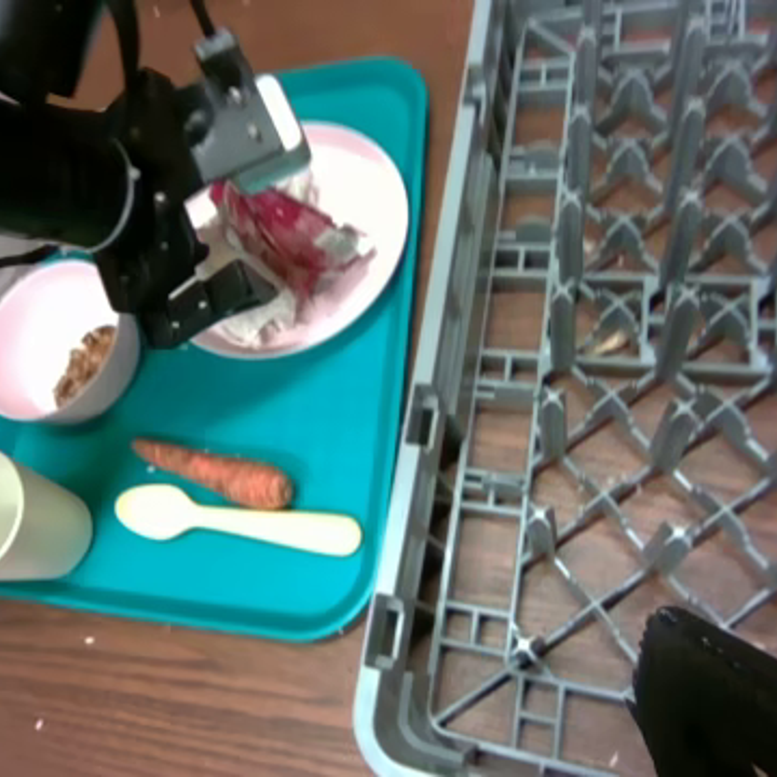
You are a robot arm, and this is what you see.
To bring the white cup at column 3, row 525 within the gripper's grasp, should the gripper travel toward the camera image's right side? no
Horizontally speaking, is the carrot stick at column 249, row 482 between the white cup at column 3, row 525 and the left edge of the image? no
